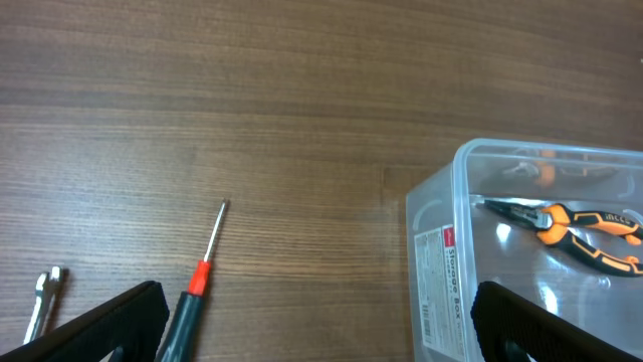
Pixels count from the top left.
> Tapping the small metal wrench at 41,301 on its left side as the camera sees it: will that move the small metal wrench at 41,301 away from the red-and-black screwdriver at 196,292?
No
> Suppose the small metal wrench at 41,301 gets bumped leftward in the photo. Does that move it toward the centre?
No
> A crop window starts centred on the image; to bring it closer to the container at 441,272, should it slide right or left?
Right
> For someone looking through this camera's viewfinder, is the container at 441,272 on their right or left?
Right
